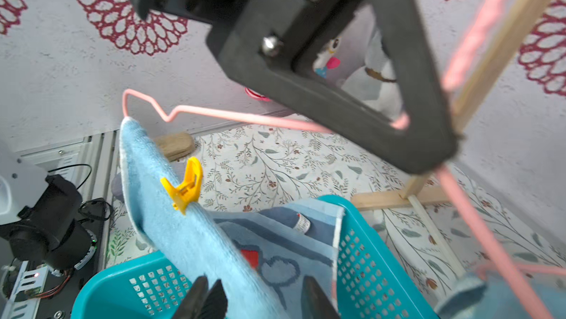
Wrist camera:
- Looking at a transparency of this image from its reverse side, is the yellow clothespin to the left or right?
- Right.
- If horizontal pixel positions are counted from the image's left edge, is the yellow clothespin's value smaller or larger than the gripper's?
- Smaller.
